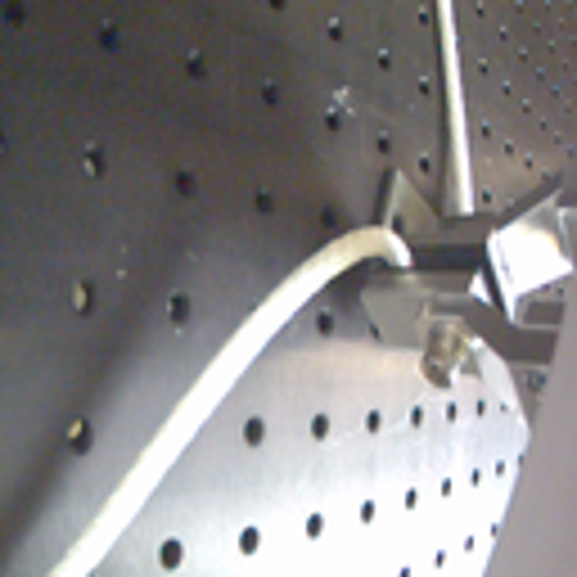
Q: What's the camera's distance to point x=65, y=51 (mm)? No need to be exact. Say it as you would aloud.
A: One hundred two millimetres.
Q: What distance is there between point x=344, y=480 and point x=389, y=169 (mm)? No need to be exact. Say it as you would aloud.
A: Eighty-three millimetres.
Q: Give the depth of point x=308, y=105 relative to the camera. (in mm) No need to be exact. Say it as you would aloud.
A: One hundred forty-six millimetres.
